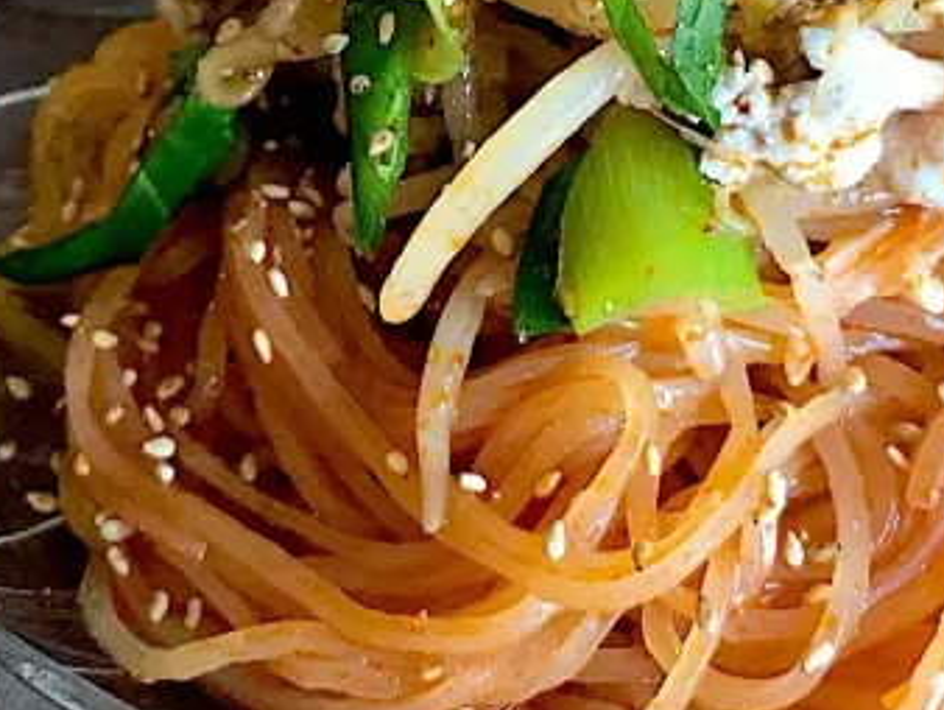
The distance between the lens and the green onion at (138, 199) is 311 mm.
